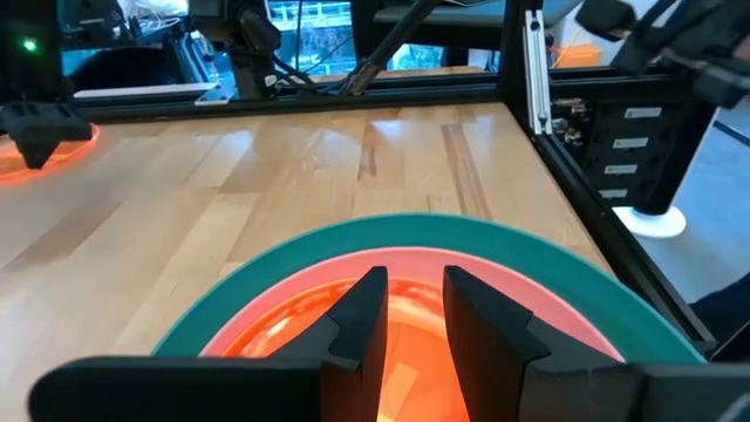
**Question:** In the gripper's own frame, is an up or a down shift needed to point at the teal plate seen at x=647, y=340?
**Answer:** down

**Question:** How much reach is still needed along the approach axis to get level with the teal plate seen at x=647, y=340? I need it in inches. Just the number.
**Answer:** 2.3

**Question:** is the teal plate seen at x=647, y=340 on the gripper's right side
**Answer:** yep

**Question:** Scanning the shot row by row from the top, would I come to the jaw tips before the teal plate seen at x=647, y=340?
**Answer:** yep

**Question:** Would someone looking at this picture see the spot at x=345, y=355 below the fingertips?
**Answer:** yep

